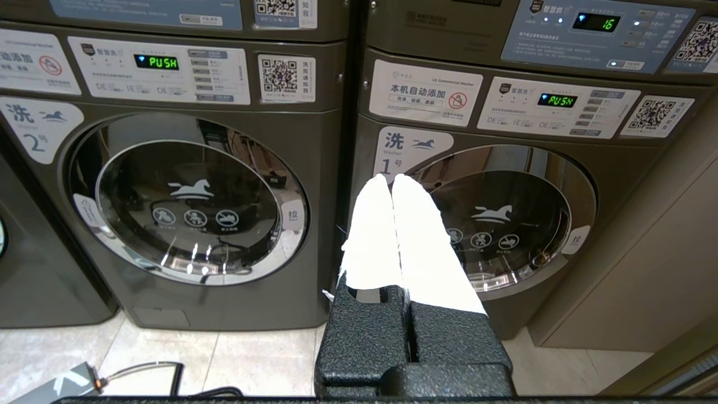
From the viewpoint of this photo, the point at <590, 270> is 109.1 cm away.
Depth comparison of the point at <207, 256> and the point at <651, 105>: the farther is the point at <207, 256>.
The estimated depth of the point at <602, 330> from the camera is 131.2 cm.
